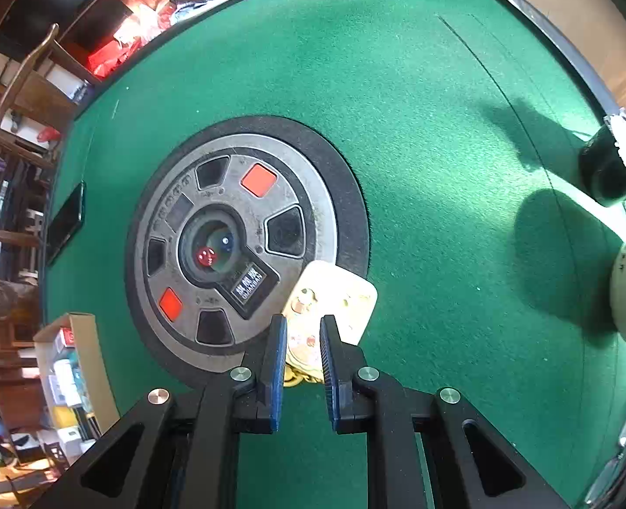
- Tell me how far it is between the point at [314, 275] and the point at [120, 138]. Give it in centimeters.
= 32.4
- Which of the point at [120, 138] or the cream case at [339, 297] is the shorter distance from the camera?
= cream case at [339, 297]
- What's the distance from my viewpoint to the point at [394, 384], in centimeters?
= 7.2
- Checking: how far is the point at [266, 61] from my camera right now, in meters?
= 0.212
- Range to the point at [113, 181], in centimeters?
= 25.0
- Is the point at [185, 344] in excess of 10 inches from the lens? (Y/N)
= N
